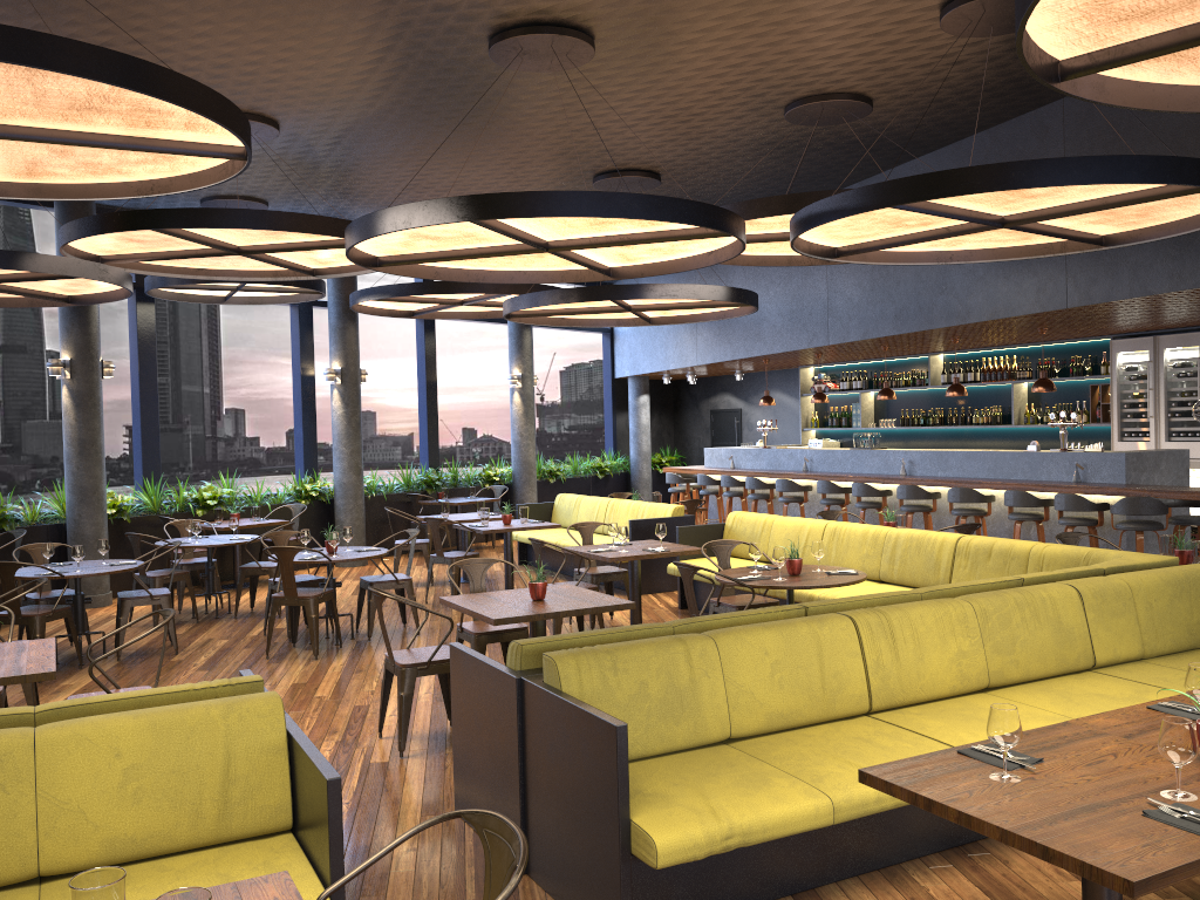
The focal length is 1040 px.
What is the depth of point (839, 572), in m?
6.99
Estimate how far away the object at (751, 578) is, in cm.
686.6
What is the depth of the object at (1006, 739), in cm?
296.3
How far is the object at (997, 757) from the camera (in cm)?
312.7
